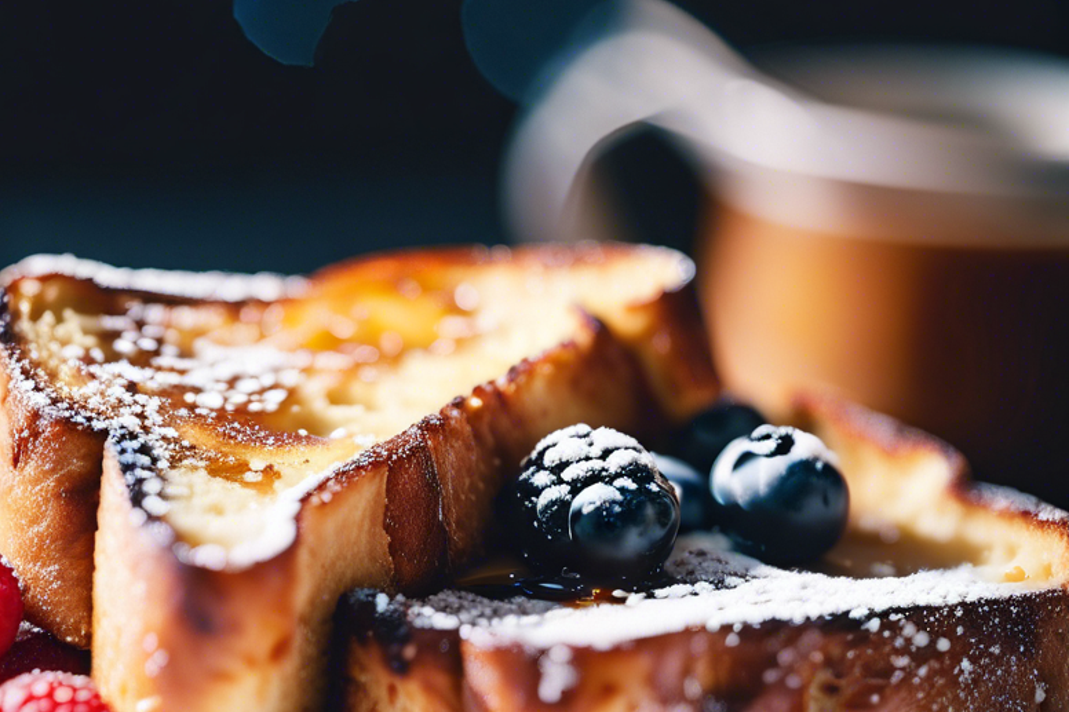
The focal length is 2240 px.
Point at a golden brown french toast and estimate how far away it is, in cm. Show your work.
Position in the image: (283, 455)
Endpoints: (11, 557), (689, 296)
Size in pixels = √((689 − 11)² + (557 − 296)²) = 727 px
Actual size ≈ 9.2 cm
Depth = focal length × actual size / size in pixels = 2240 × 9.2 / 727 = 28.3 cm
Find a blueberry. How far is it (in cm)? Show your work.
Position in the image: (593, 506)
Endpoints: (521, 473), (671, 541)
Size in pixels = √((671 − 521)² + (541 − 473)²) = 165 px
Actual size ≈ 2.0 cm
Depth = focal length × actual size / size in pixels = 2240 × 2.0 / 165 = 27.2 cm
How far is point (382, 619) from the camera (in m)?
0.254
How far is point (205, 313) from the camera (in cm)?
32.6
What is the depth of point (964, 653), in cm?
25.7
